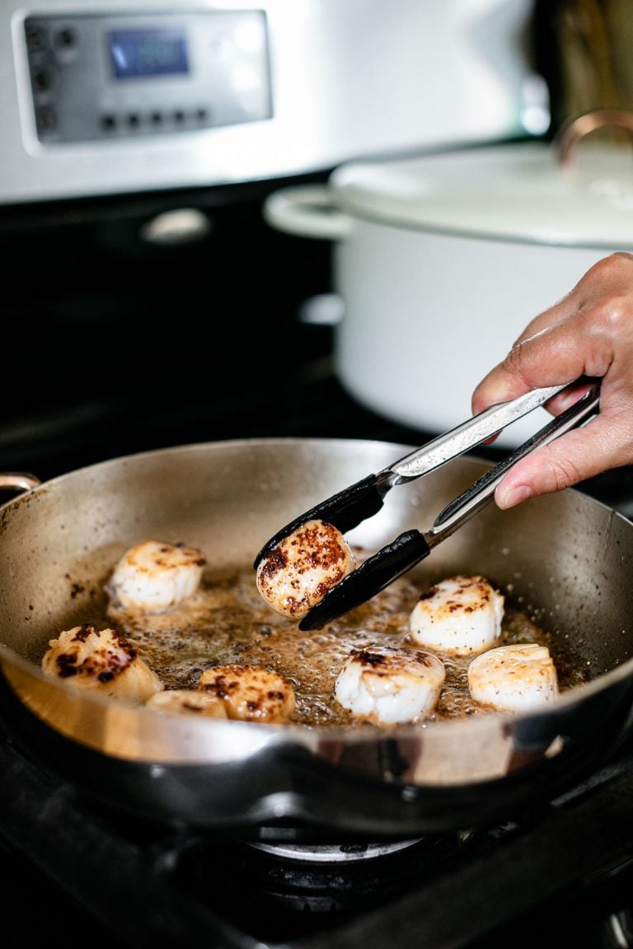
Before I go further, how long is the seared scallop at (x=100, y=663), in cm? Digits only. 4.4
Camera-to-seared scallop at (x=100, y=663) range, in cm? Digits only. 53.7
From the camera, how far is the metal tongs, in cm? Digits only. 56.9
